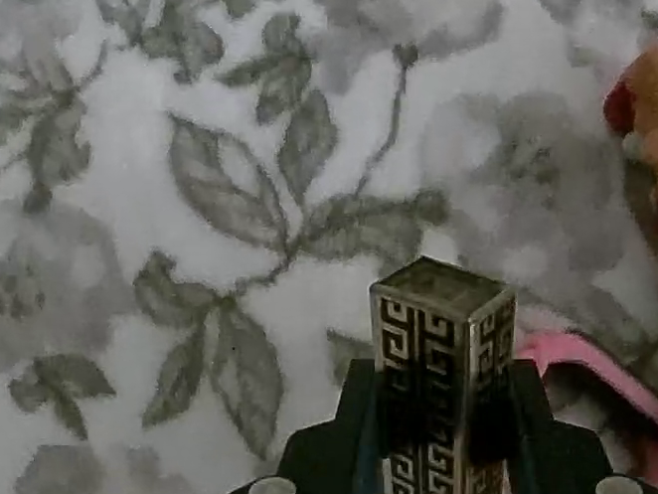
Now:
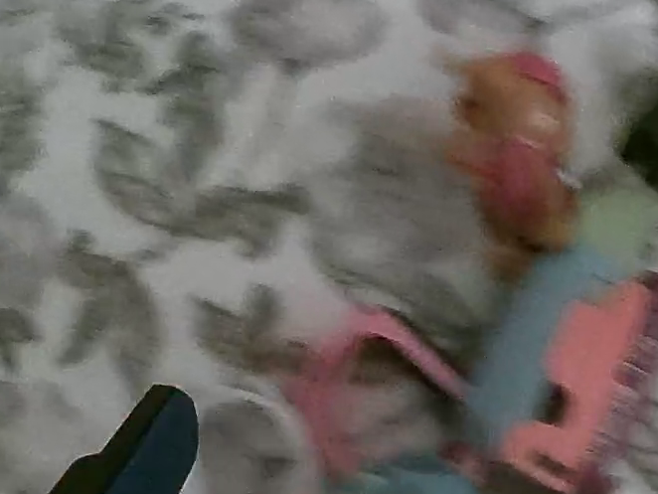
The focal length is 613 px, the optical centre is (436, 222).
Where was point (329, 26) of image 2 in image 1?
[442, 11]
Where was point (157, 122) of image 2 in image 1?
[246, 118]
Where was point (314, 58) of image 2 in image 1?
[428, 46]
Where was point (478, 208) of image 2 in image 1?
[640, 213]
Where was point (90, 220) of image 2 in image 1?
[171, 238]
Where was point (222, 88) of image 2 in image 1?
[323, 79]
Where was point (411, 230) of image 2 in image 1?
[568, 239]
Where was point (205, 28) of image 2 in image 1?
[292, 9]
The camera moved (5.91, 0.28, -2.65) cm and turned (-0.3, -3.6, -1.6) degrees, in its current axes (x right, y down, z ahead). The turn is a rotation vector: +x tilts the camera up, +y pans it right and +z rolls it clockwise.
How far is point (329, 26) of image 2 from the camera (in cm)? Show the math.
Match in image 1: (442, 11)
Lens distortion: too large to triangulate
Estimated depth ≈ 23.2 cm
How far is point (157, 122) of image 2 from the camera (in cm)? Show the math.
Match in image 1: (246, 118)
Lens distortion: too large to triangulate
Estimated depth ≈ 21.3 cm
